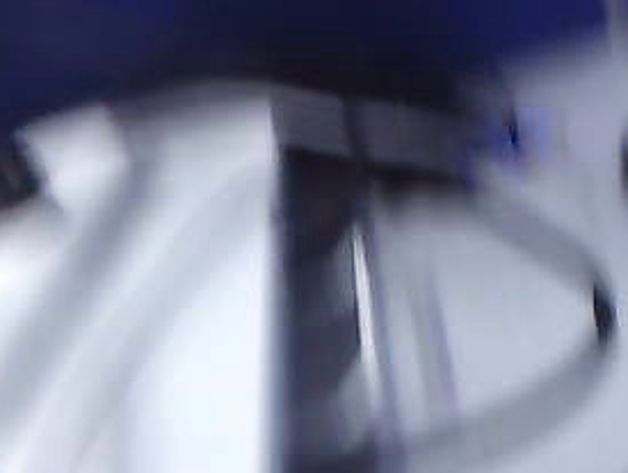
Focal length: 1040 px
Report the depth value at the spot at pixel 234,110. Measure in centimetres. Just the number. 54.2
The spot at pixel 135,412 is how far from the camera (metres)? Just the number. 0.360
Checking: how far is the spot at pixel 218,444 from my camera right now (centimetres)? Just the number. 33.1
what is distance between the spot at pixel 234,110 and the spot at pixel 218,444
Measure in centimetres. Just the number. 24.8
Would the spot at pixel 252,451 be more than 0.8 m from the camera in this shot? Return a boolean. False
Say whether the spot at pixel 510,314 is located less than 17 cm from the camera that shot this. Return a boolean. False
